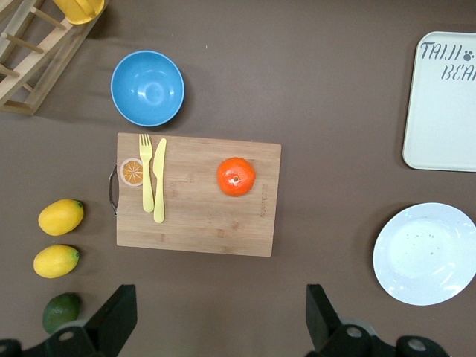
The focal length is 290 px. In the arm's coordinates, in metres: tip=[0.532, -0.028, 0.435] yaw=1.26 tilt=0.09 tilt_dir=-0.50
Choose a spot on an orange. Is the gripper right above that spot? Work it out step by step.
Orange: pixel (235, 172)
Where the gripper would land: (238, 179)
Offset right in the image ≈ -0.005 m
Offset up in the image ≈ 0.012 m
Image right, in the arm's axes = (cos(yaw), sin(yaw)) = (cos(1.26), sin(1.26)) = (0.306, 0.952)
Image up, in the arm's axes = (-sin(yaw), cos(yaw)) = (-0.952, 0.306)
Move = offset right × image right + offset up × image up = -0.005 × (0.306, 0.952) + 0.012 × (-0.952, 0.306) = (-0.013, -0.001) m
Target = tip + move = (0.532, -0.028) + (-0.013, -0.001) = (0.519, -0.029) m
Distance to move = √((-0.013)² + (-0.001)²) = 0.013 m
Lined up (within 0.02 m)? 0.013 < 0.02, so yes
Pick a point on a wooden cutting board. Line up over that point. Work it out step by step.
Wooden cutting board: pixel (207, 221)
Where the gripper would land: (238, 179)
Offset right in the image ≈ -0.068 m
Offset up in the image ≈ -0.096 m
Image right, in the arm's axes = (cos(yaw), sin(yaw)) = (cos(1.26), sin(1.26)) = (0.306, 0.952)
Image up, in the arm's axes = (-sin(yaw), cos(yaw)) = (-0.952, 0.306)
Move = offset right × image right + offset up × image up = -0.068 × (0.306, 0.952) + (-0.096) × (-0.952, 0.306) = (0.071, -0.094) m
Target = tip + move = (0.532, -0.028) + (0.071, -0.094) = (0.603, -0.122) m
Distance to move = √(0.071² + (-0.094)²) = 0.118 m
Lined up already (within 0.02 m)? 0.118 ≥ 0.02, so no
